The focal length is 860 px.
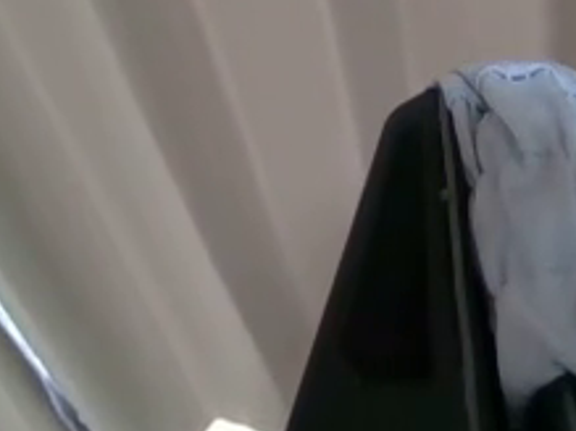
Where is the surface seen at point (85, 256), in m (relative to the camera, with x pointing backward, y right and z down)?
(-0.909, -0.200, 0.038)

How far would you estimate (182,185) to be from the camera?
0.866 meters

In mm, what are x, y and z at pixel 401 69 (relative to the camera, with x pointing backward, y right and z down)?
(-857, 115, -150)

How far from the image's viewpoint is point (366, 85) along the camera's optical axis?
33.42 inches

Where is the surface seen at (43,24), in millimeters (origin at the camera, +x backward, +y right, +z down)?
(-727, -197, -158)

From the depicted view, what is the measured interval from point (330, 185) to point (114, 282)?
0.814 ft

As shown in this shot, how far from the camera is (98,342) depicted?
98.0 centimetres

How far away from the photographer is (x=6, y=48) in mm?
743

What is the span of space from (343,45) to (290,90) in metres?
0.068

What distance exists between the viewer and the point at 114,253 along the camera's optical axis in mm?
921

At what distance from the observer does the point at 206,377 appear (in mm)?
1080

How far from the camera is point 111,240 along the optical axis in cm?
90.8

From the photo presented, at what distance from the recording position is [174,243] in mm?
911

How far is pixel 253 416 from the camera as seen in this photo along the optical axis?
1145 mm
